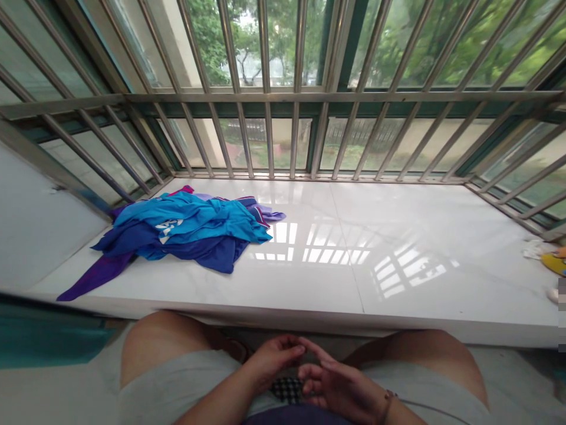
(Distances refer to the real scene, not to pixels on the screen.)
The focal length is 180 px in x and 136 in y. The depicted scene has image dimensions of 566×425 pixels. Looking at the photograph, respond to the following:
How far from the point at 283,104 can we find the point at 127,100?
0.538 metres

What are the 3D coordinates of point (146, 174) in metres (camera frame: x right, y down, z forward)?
(-0.607, -0.223, 0.793)

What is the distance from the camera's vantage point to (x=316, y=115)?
694 millimetres

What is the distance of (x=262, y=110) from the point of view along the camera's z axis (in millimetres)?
667

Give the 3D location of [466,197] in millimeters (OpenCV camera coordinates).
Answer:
(808, -91, 815)

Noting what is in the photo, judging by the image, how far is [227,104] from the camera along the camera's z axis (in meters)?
0.633

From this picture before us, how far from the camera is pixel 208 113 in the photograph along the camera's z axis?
2.200ft

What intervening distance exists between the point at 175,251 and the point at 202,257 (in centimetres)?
7.9

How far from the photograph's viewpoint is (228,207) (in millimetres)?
592

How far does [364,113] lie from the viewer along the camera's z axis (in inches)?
24.82

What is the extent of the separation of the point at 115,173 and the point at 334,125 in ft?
5.926

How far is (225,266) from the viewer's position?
1.647ft

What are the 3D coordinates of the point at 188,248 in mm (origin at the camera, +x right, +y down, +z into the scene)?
(-269, 133, 520)

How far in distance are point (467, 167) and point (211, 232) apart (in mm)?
1146

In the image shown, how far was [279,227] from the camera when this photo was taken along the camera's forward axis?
1320mm

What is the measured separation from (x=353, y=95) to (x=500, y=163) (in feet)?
2.627

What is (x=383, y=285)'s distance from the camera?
1.690 meters
